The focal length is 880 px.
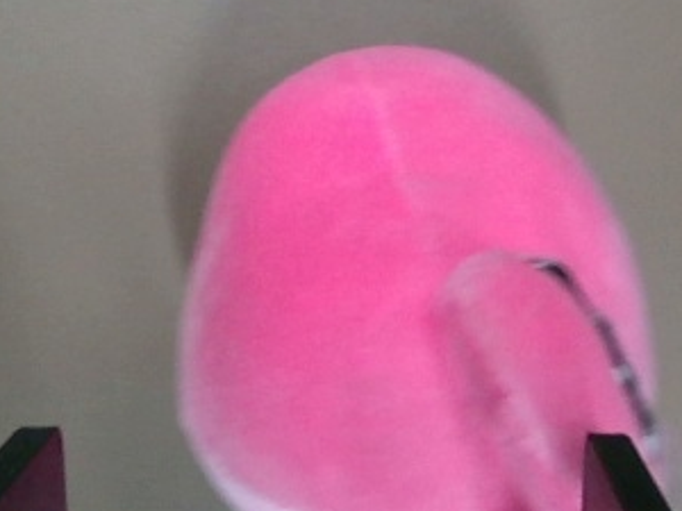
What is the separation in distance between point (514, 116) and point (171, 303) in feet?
0.540

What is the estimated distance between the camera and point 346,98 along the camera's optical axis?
233 mm

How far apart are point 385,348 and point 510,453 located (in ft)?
0.128

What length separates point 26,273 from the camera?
34.2 centimetres

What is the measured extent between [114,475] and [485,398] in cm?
22.7

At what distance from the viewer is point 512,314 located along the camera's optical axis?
0.180m

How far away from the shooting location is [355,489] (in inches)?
8.25

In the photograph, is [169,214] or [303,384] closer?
[303,384]

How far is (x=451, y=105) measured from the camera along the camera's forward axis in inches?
9.10

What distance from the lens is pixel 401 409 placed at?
0.203 metres

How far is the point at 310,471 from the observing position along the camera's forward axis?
0.707 feet

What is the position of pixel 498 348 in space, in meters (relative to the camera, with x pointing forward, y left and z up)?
(0.178, -0.032, -0.018)

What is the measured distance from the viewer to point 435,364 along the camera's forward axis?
0.653 ft

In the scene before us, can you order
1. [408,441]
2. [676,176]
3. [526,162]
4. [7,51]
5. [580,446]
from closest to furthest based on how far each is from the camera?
[580,446], [408,441], [526,162], [7,51], [676,176]

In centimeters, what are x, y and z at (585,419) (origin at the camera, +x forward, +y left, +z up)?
(17.6, -4.8, -3.2)

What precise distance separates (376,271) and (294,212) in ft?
0.100

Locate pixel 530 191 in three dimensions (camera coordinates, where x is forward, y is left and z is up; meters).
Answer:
(0.228, -0.050, 0.017)

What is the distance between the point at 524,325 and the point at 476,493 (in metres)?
0.042

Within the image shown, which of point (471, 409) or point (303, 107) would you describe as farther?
point (303, 107)

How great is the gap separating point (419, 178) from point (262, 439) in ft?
0.246

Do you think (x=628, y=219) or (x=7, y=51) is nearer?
(x=7, y=51)

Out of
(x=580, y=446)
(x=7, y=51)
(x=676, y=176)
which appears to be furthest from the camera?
(x=676, y=176)

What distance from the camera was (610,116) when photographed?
1.117 ft
